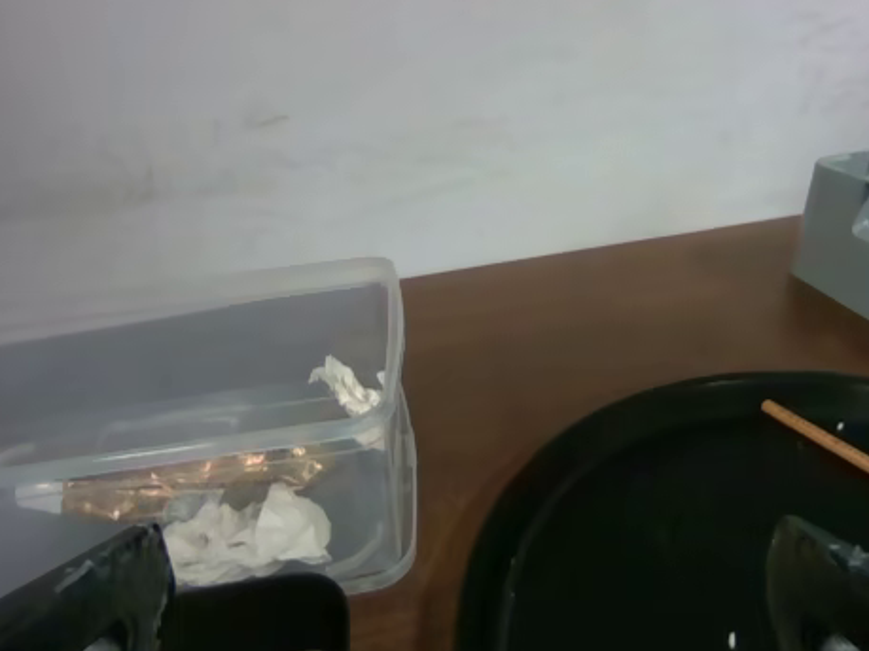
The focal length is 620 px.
<question>Please find the distance between the round black tray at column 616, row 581 and the gripper's fingertips. Use cm. Digits only.</question>
<answer>22.3</answer>
<question>Which side of the fingers is the gold-brown foil wrapper on, and how far over? Use cm.</question>
<answer>18.9 left</answer>
<question>Along the gripper's pointing direction, how far is the fingertip plane from the gold-brown foil wrapper? Use cm. Digits only.</question>
<answer>18.9</answer>
